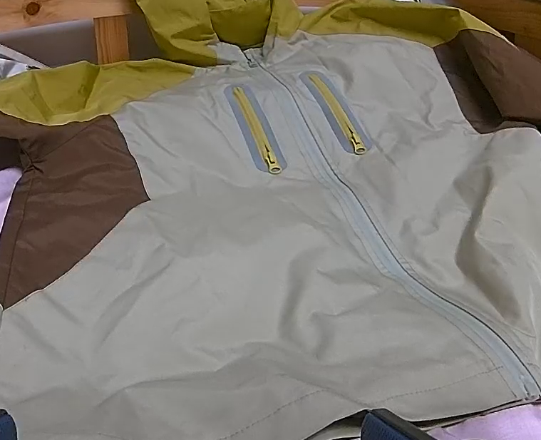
Operator: Where along the depth axis is the hooded jacket seen at <254, 250>, counting from the camera? Reply in plain English.
Robot: The hooded jacket seen at <254, 250> sits 37.8 cm from the camera.
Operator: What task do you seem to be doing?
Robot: I seem to be handling a jacket that is laid out flat, perhaps to fold it.
Operator: Say whether the point at <254, 13> sits closer to the lens than the point at <435, 189> does.
Robot: No
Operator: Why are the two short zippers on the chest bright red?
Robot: They aren't red; the two short chest zippers are yellow.
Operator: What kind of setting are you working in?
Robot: Apparently a bed with a wooden frame.
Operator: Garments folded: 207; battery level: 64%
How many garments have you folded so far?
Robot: I have folded 207 garments so far.
Operator: I need the actual distance from the hooded jacket seen at <254, 250> to the point at <429, 227>, not the on-screen one. Reply in plain English.
Robot: Taking depth into account, the hooded jacket seen at <254, 250> and the point at <429, 227> are 14.9 cm apart.
